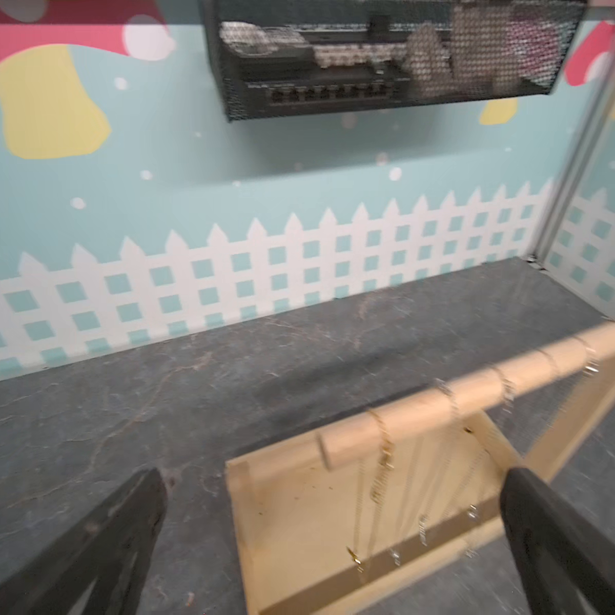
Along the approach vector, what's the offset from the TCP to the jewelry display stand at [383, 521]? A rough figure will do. Looks like 0.16 m.
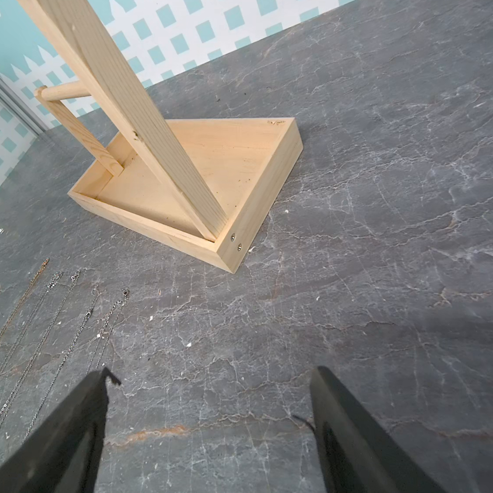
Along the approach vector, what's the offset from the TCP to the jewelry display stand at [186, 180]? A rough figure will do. Looks like 0.14 m.
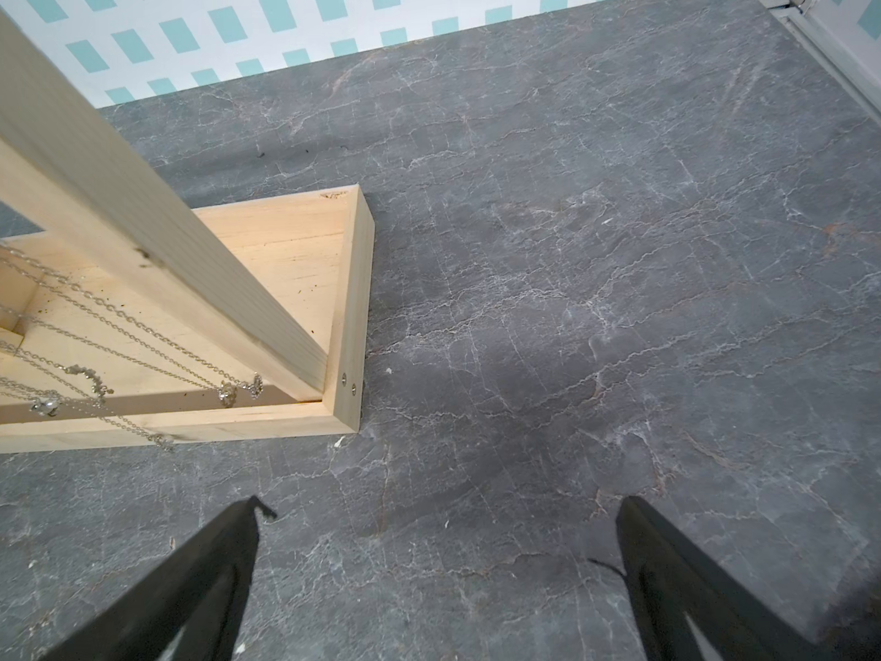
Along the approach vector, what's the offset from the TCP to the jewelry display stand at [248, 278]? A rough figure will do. Looks like 0.06 m.
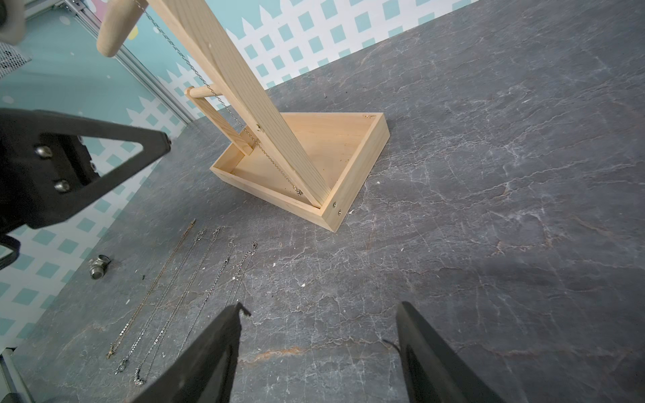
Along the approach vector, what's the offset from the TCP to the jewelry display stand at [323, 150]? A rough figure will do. Looks like 0.29 m.
